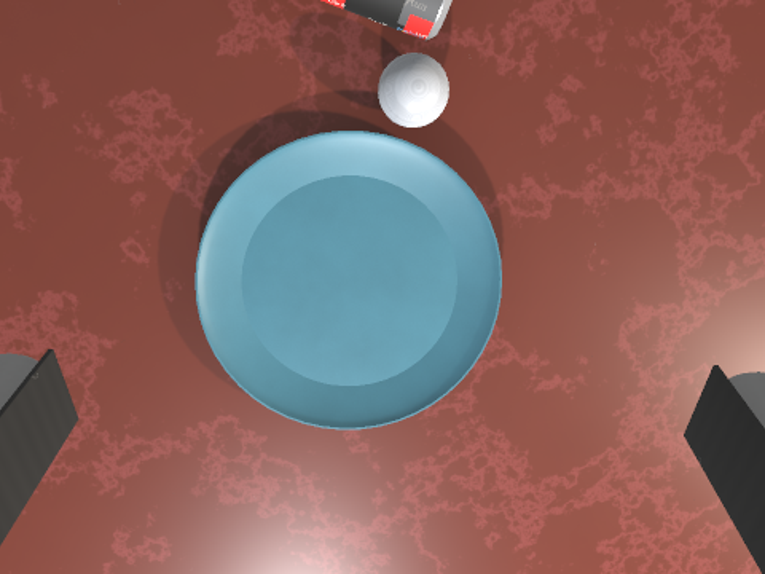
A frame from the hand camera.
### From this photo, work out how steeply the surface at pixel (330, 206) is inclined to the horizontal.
0 degrees.

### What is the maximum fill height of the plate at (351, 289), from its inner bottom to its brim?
0.012 metres.

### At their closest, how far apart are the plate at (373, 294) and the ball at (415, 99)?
0.008 metres.

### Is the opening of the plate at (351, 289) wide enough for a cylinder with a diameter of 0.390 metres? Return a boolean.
False

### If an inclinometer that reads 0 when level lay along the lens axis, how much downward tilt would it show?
76 degrees.

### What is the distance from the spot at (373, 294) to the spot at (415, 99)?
0.131 metres.

